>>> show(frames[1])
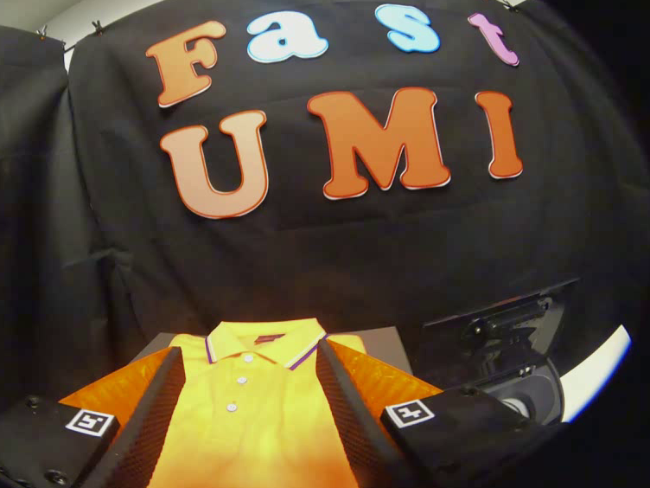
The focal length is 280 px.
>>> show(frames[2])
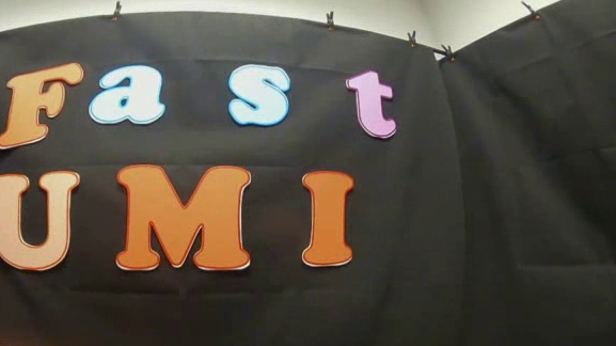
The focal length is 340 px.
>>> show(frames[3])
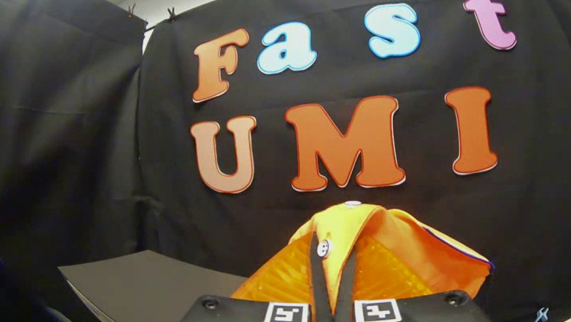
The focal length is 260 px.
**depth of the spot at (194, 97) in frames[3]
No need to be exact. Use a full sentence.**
The range from the camera to the spot at (194, 97) in frames[3] is 100 centimeters.

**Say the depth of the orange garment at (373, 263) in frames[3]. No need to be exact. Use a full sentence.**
The image puts the orange garment at (373, 263) in frames[3] at a depth of 10 centimeters.

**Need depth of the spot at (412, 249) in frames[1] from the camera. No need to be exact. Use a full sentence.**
The spot at (412, 249) in frames[1] sits 78 centimeters from the camera.

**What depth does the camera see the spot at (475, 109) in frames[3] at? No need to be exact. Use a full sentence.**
The spot at (475, 109) in frames[3] has a depth from the camera of 63 centimeters.

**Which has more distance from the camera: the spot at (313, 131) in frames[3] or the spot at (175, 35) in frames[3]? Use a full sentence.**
Out of the spot at (175, 35) in frames[3] and the spot at (313, 131) in frames[3], the one further from the camera is the spot at (175, 35) in frames[3].

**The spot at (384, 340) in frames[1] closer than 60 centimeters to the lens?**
yes

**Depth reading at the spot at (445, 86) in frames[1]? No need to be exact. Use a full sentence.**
The distance from the camera to the spot at (445, 86) in frames[1] comes out to 64 centimeters.

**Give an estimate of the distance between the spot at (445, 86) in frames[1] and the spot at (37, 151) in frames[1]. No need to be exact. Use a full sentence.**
The Euclidean distance from the spot at (445, 86) in frames[1] to the spot at (37, 151) in frames[1] measures 117 centimeters.

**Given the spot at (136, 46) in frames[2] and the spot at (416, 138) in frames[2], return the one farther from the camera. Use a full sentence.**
When the spot at (136, 46) in frames[2] and the spot at (416, 138) in frames[2] are compared by camera distance, the farther is the spot at (416, 138) in frames[2].

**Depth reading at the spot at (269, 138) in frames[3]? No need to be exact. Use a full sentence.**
Along the camera's viewing axis, the spot at (269, 138) in frames[3] is 88 centimeters out.

